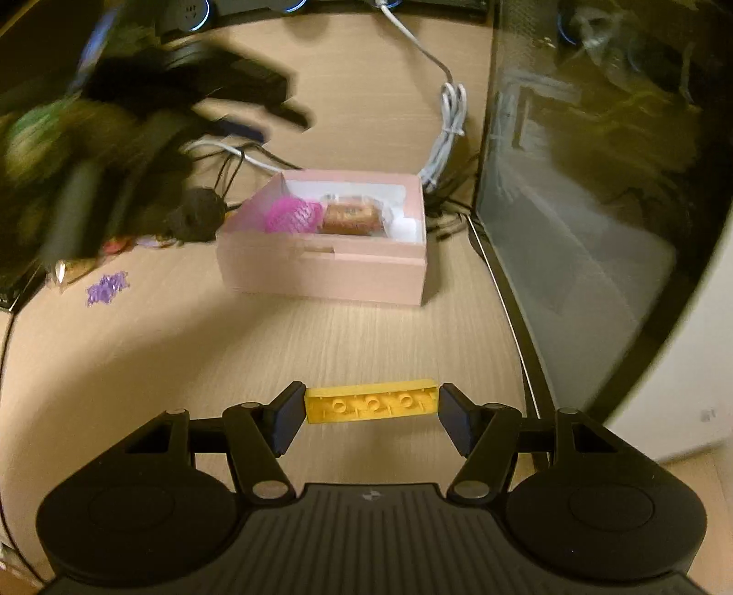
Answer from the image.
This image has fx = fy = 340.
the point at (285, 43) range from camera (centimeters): 35.7
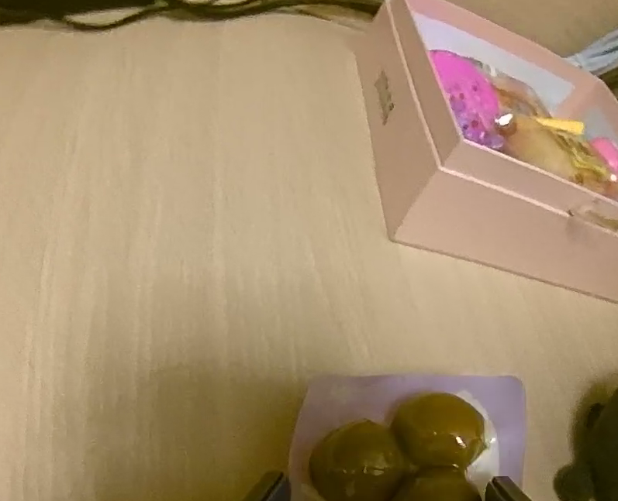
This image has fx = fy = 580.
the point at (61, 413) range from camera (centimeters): 17.9
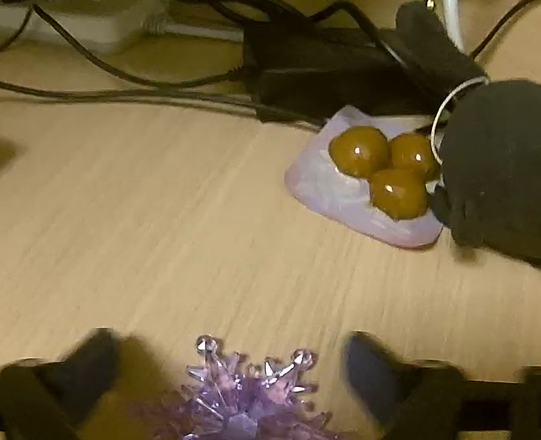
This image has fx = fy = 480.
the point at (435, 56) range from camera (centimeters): 20.2
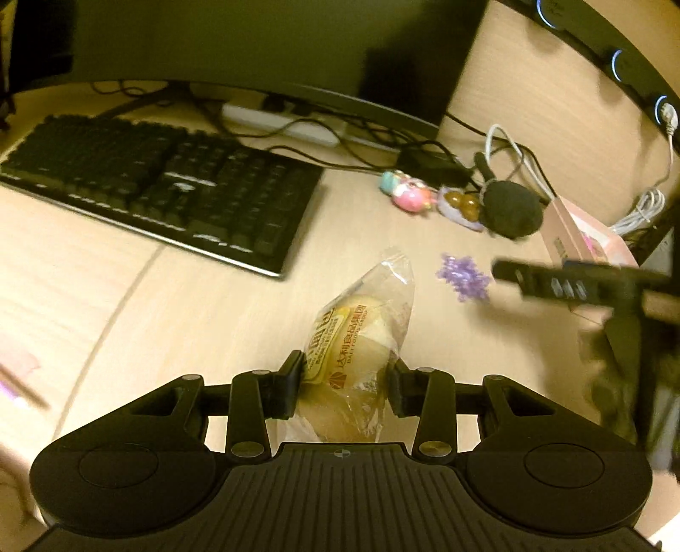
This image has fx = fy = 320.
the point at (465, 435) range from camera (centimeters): 21.1
